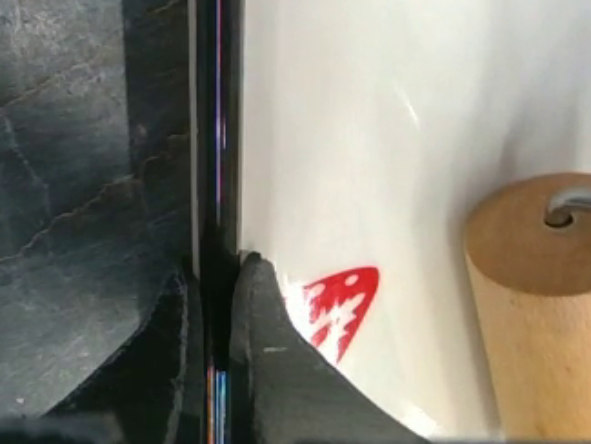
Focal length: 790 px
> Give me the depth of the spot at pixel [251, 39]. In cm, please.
I'd estimate 13.4 centimeters.
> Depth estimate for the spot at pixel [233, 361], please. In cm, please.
Maybe 10.0 centimeters.
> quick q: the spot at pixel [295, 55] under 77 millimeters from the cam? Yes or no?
No
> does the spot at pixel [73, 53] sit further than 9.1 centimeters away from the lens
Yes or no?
Yes
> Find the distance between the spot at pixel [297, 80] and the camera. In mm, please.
The spot at pixel [297, 80] sits about 143 millimeters away.
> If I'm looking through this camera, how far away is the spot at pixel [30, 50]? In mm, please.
Estimated at 115 millimeters.
